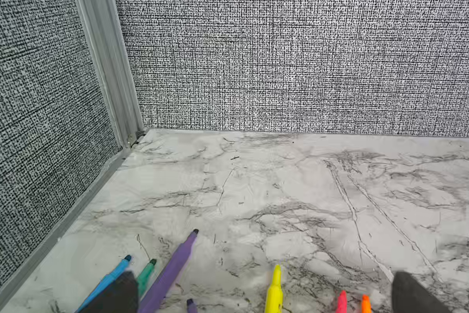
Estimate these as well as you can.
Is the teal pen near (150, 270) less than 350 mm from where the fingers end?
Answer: yes
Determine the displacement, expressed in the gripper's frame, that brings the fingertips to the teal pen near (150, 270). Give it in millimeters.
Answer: left 111 mm / down 141 mm / forward 113 mm
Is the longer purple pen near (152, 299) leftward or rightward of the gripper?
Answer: left
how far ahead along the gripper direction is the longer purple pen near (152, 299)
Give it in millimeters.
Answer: ~84 mm
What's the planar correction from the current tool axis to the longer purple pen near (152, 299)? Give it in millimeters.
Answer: left 97 mm / down 140 mm
